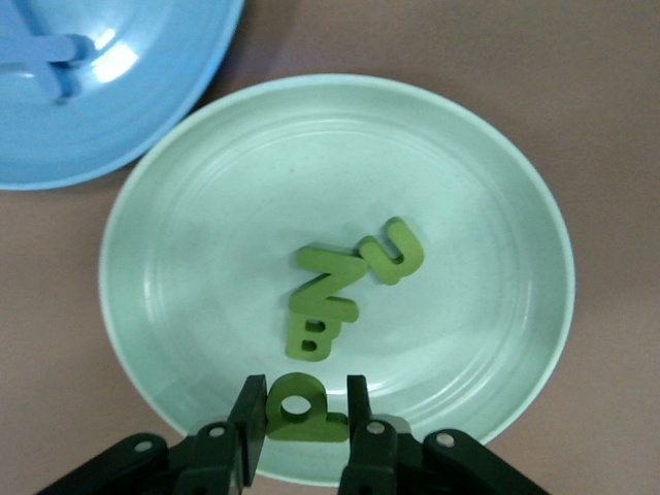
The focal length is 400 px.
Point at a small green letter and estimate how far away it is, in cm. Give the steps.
Pixel: (315, 425)
Edges: (307, 375), (307, 440)
Size in pixels = 440 - 375 = 65 px
Actual size ≈ 2.3 cm
Distance from the camera = focal length × actual size / size in pixels = 400 × 2.3 / 65 = 14.2 cm
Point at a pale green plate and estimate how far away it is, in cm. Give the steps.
Pixel: (294, 162)
Edges: (103, 248), (573, 263)
Size in pixels = √((573 - 103)² + (263 - 248)²) = 470 px
Actual size ≈ 18.3 cm
Distance from the camera = focal length × actual size / size in pixels = 400 × 18.3 / 470 = 15.6 cm
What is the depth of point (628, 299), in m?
0.19
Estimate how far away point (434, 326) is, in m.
0.19
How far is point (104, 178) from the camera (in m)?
0.18
